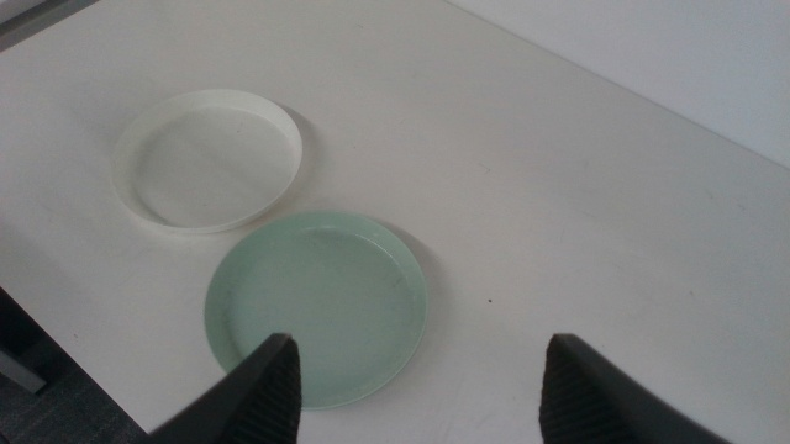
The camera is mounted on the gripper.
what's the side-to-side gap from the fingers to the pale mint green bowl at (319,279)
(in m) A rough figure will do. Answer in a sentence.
Centering the tool tip on the pale mint green bowl calls for a sideways translation of 0.07 m to the left.
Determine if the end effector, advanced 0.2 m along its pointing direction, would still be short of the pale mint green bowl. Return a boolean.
true
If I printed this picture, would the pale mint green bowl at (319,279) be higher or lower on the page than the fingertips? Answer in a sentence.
The pale mint green bowl at (319,279) is higher in the picture.
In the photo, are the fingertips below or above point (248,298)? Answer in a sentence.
The fingertips appear below point (248,298) in the photo.
